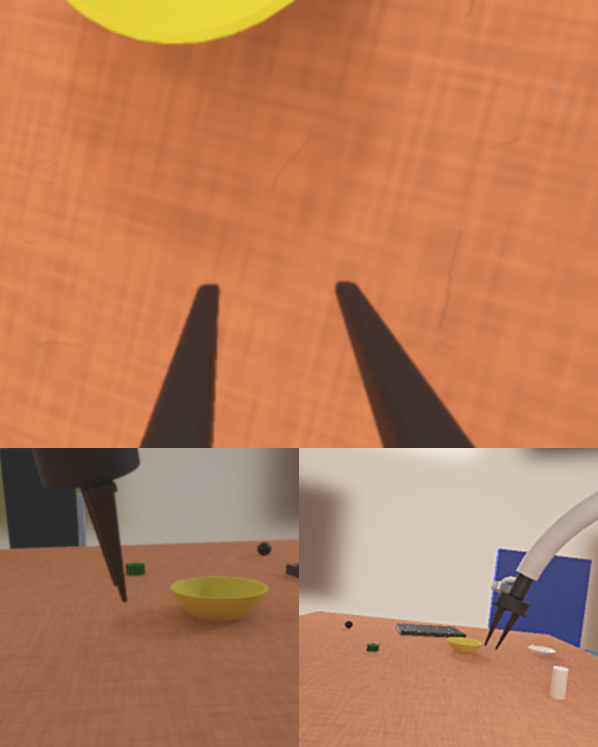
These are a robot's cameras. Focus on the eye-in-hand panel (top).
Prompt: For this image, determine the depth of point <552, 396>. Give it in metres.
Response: 0.191 metres

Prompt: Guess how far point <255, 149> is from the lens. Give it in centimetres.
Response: 19.3 centimetres

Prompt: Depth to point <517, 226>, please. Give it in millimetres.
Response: 185 millimetres

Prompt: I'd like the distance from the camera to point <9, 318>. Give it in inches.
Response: 8.5 inches

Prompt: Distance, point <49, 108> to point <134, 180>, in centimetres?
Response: 4.1 centimetres

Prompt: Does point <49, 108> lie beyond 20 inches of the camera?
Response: no

